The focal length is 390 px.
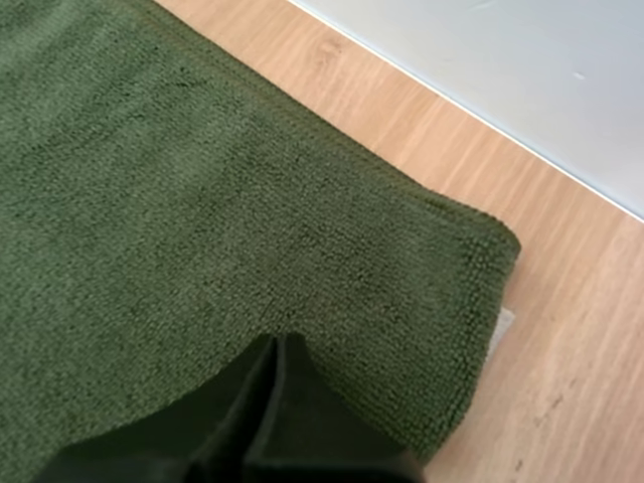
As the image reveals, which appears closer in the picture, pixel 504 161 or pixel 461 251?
pixel 461 251

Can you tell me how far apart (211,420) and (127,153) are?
0.350 ft

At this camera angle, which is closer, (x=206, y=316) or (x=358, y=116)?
(x=206, y=316)

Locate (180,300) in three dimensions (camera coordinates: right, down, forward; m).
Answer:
(-0.045, 0.017, 0.120)

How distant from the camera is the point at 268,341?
0.10 m

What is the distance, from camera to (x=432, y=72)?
15.2 centimetres

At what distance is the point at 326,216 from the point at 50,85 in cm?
11.5

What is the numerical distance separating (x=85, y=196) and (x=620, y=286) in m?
0.18

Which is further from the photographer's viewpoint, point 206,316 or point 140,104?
point 140,104

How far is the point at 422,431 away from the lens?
0.11 metres

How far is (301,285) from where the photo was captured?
121 millimetres

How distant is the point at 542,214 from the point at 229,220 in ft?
0.35

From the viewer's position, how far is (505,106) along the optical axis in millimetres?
147

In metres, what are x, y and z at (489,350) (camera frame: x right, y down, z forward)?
(0.052, 0.034, 0.124)

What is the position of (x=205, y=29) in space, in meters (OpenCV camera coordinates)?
(-0.051, -0.091, 0.163)

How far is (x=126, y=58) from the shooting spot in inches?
5.77

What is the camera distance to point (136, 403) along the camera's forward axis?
111 mm

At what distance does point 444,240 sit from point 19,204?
0.459 ft

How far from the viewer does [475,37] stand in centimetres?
15.5

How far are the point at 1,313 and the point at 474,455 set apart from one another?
15.0 centimetres

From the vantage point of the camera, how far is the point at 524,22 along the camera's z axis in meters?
0.16
